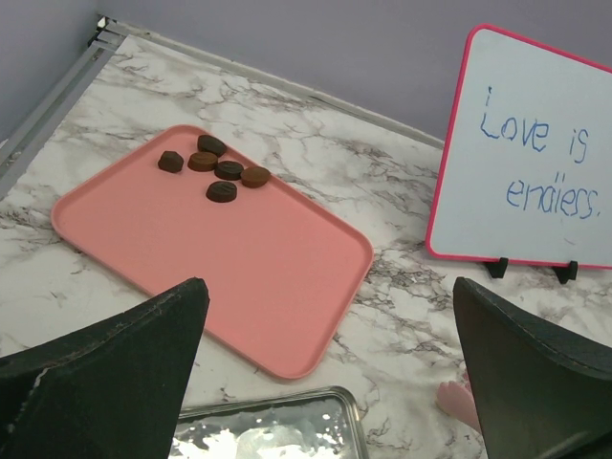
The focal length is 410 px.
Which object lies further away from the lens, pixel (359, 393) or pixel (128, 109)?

pixel (128, 109)

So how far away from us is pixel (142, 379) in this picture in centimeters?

~10.5 centimetres

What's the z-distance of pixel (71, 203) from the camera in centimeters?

~45.0 centimetres

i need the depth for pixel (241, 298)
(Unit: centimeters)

~44.4 centimetres

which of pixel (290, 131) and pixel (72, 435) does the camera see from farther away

pixel (290, 131)

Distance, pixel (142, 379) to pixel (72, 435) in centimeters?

~2.6 centimetres

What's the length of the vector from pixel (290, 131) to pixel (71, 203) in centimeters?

~30.9 centimetres

